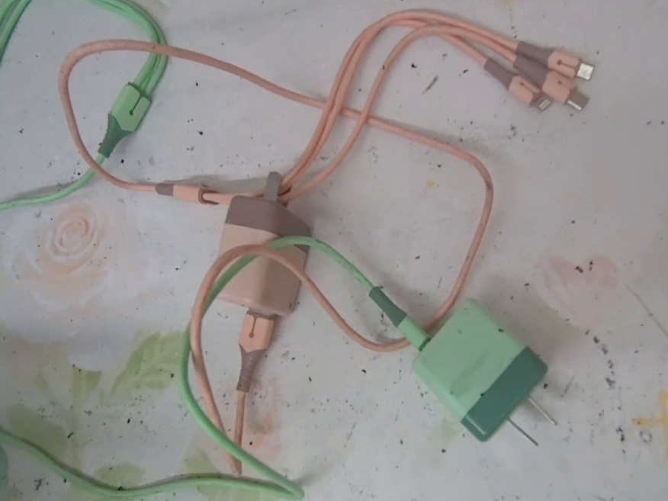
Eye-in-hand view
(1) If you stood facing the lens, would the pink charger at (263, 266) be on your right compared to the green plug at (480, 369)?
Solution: yes
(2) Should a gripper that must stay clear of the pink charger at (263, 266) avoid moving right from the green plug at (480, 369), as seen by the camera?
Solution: no
